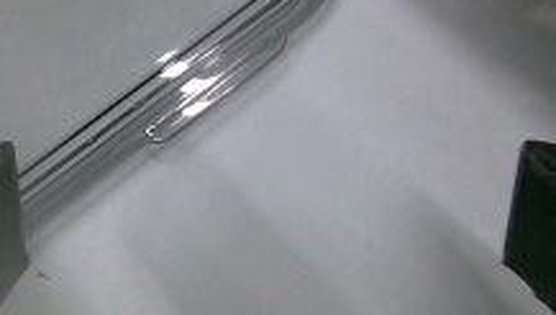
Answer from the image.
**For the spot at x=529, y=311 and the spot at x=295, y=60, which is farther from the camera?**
That's the spot at x=295, y=60.

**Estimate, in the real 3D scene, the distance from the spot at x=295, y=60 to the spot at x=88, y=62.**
I'd say 0.054 meters.

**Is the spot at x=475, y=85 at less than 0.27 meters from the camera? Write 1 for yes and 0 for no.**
1

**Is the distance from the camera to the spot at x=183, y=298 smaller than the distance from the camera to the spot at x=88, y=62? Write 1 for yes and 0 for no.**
1

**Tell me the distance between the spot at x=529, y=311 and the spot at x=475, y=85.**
Somewhere around 0.050 meters.

